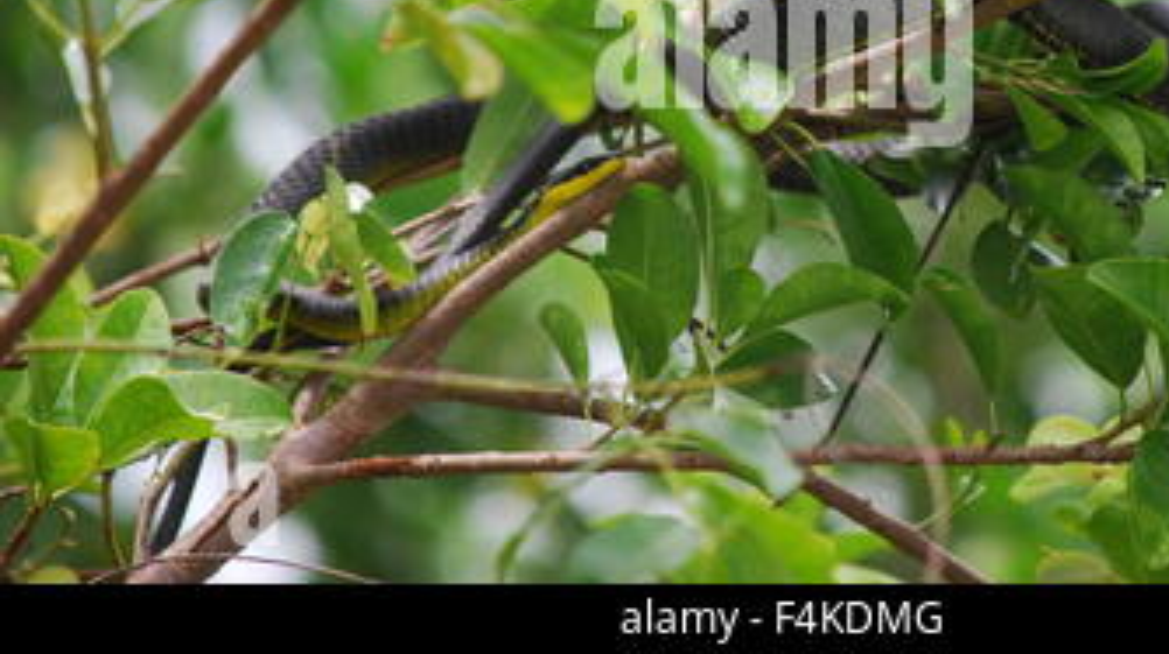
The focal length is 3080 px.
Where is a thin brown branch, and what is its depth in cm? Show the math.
Position in the image: (708, 463)
Endpoints: (302, 470), (1135, 449)
Span in the image = √((1135 − 302)² + (470 − 449)²) = 833 px
Real span ≈ 31.8 cm
Depth = focal length × real span ÷ span in the image = 3080 × 31.8 ÷ 833 = 117.6 cm
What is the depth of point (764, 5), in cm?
132.9
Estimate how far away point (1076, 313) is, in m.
1.310
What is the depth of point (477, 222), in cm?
139.9
